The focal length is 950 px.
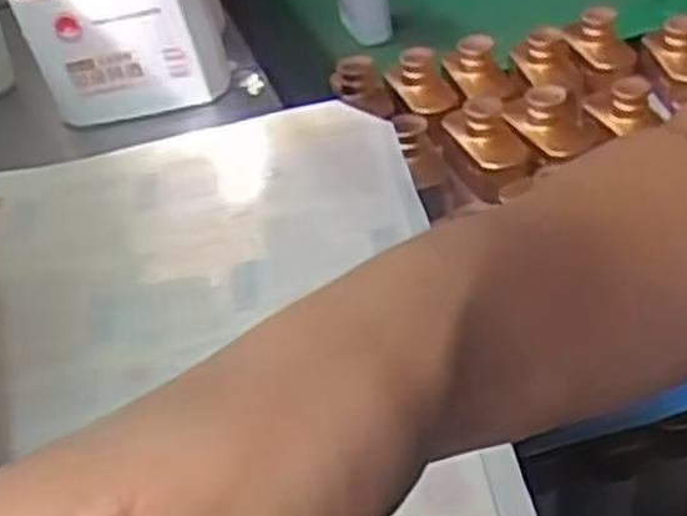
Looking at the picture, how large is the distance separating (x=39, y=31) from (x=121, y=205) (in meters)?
0.12

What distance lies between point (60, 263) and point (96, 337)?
2.80 inches

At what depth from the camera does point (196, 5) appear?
0.61 m

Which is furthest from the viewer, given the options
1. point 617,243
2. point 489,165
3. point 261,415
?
point 489,165

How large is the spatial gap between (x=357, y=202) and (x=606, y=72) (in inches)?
22.32

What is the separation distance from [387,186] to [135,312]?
15.5cm

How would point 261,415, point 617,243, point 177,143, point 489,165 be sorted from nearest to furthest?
point 261,415 → point 617,243 → point 177,143 → point 489,165

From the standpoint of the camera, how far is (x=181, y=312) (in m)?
0.48

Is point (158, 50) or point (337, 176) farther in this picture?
point (158, 50)

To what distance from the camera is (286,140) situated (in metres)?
0.58

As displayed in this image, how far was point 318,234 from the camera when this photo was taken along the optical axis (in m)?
0.51

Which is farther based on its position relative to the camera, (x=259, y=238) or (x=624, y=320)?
(x=259, y=238)

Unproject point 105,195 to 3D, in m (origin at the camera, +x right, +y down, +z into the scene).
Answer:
(-0.141, -0.037, 0.577)

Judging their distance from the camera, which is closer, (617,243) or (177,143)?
(617,243)

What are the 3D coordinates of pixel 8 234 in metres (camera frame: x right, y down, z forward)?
(-0.191, -0.013, 0.558)

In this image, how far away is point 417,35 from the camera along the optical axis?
155.3cm

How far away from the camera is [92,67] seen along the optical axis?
609 millimetres

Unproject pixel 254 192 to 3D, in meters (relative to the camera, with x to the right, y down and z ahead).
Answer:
(-0.050, -0.037, 0.548)

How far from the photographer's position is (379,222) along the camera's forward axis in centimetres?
51.1

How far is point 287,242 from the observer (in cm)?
51.0

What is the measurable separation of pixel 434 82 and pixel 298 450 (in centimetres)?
90.1

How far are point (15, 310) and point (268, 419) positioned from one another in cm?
38.6

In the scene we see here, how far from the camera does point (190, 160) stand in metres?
0.58
